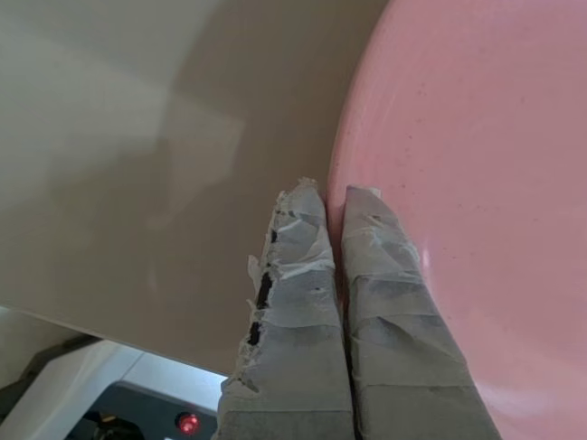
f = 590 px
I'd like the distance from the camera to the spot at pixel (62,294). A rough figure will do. 6 inches.
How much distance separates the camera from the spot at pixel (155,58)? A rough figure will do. 6 inches.
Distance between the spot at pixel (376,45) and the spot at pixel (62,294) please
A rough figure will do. 4 inches.
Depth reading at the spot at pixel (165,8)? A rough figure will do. 6 inches.
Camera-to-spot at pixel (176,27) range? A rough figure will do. 6 inches.
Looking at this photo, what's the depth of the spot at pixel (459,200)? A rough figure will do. 7 inches.
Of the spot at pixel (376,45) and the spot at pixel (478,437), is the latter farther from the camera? No.
